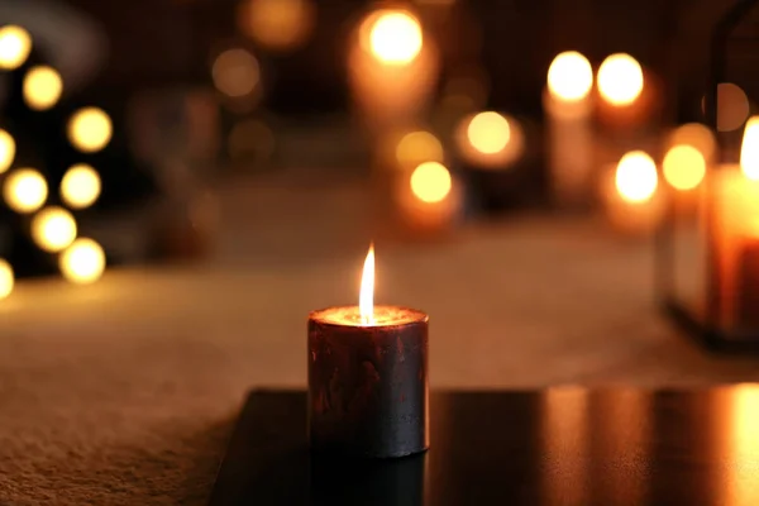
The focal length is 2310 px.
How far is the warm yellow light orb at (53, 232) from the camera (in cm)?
194.9
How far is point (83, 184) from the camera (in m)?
2.015
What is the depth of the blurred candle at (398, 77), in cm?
459.2
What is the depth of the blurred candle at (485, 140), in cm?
302.3
